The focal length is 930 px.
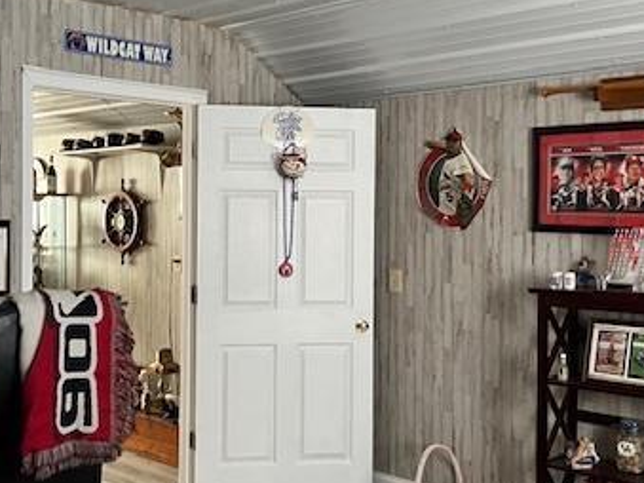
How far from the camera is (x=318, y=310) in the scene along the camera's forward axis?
16.0 feet

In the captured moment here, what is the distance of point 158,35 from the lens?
462cm

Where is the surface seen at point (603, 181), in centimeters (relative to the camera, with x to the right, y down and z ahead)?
(124, -27, 425)

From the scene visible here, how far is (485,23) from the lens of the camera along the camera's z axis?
13.2ft

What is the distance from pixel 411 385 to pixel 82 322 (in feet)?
8.14

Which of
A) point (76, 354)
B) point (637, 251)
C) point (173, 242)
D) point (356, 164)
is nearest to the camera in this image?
point (76, 354)

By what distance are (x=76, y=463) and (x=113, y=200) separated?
361 cm

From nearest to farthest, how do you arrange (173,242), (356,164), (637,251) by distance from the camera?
(637,251) < (356,164) < (173,242)

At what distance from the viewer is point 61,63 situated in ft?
13.8

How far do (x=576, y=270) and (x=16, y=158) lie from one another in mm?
2558

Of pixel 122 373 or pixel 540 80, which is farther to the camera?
pixel 540 80

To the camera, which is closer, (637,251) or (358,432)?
(637,251)

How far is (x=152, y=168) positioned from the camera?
609 centimetres

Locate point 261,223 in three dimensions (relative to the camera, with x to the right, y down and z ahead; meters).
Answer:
(-0.32, -0.09, 4.80)

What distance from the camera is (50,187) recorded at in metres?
6.87

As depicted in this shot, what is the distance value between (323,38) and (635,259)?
5.80 ft

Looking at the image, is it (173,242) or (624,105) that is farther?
(173,242)

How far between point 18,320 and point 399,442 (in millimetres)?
2769

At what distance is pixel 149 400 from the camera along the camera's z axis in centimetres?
591

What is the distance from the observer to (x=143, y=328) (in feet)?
20.6

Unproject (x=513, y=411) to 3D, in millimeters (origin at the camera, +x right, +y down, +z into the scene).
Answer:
(914, 815, 4592)

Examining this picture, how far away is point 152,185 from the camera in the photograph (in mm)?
6124

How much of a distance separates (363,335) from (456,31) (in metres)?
1.66
